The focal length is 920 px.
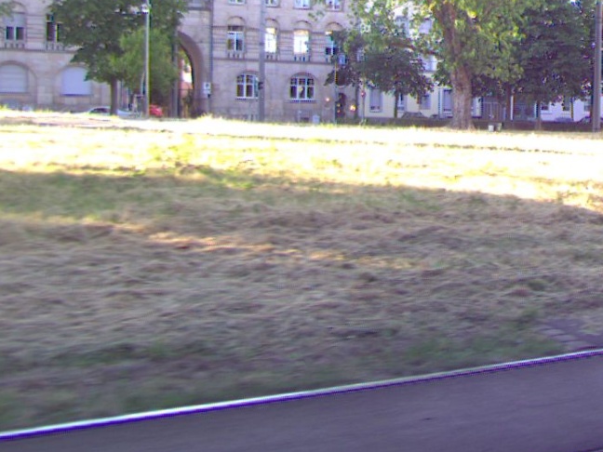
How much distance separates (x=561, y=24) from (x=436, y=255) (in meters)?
58.5

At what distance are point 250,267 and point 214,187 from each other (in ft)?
11.9

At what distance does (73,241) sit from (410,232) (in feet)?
8.81

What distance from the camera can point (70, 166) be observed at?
39.4 ft

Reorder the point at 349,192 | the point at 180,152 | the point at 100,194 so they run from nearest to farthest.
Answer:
the point at 349,192 < the point at 100,194 < the point at 180,152

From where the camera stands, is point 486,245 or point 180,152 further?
point 180,152

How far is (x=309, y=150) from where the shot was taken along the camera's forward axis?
1365cm

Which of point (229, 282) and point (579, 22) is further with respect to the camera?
point (579, 22)

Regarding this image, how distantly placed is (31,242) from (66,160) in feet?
16.0

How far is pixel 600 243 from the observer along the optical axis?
7.94m

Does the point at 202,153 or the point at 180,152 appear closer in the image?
the point at 180,152

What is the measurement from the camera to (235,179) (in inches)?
444

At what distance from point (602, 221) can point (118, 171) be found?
18.9 ft

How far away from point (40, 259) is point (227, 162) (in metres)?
5.42

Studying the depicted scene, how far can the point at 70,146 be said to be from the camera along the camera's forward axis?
14.8 meters

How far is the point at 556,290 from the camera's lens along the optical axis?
6.84 m

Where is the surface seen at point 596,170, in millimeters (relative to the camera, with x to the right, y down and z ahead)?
(4124, -709, 12436)

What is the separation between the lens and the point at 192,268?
7.19 m

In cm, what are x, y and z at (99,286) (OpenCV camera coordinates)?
(-126, 36, 653)

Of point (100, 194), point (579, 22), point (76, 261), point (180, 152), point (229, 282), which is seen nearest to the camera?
point (229, 282)

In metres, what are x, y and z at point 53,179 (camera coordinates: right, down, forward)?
(-2.64, -0.52, 11.09)

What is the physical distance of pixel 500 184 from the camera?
1070 cm

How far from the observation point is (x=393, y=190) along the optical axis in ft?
34.4
